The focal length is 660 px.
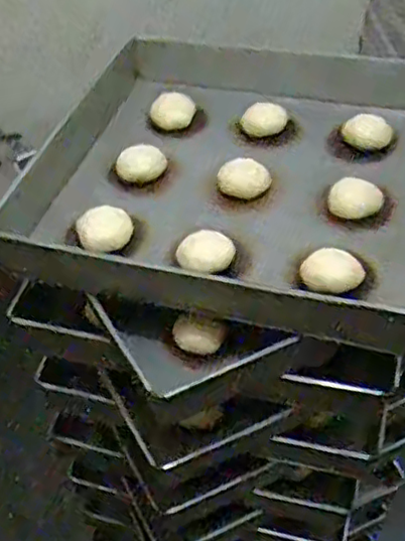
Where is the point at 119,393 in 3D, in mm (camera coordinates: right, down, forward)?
(-94, 139, 738)

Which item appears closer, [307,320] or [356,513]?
[307,320]

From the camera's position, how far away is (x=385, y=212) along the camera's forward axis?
0.713 m

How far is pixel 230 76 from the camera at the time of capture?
0.951 m

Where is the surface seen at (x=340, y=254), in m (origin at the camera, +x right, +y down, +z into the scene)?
(0.130, -0.015, 0.634)

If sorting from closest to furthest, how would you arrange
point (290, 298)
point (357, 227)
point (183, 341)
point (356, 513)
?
1. point (290, 298)
2. point (183, 341)
3. point (357, 227)
4. point (356, 513)

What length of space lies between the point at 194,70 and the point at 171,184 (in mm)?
259

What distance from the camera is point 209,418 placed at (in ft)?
2.377

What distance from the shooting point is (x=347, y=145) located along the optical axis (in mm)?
796

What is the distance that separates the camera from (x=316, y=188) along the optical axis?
2.520 ft

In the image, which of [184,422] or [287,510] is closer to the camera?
[184,422]

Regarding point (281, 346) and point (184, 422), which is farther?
point (184, 422)

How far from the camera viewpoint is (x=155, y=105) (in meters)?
0.849

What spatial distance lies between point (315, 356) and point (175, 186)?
10.49 inches

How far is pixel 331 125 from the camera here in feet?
2.661

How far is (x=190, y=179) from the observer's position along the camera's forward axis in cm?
77.0

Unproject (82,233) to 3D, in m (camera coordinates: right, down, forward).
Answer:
(-0.124, -0.038, 0.681)

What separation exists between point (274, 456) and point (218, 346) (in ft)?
0.672

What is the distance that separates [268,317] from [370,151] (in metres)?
0.299

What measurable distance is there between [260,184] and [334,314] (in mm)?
213

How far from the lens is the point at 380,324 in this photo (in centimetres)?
57.4

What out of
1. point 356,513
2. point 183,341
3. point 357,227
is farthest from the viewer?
point 356,513

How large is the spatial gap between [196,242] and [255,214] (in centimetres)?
10.0
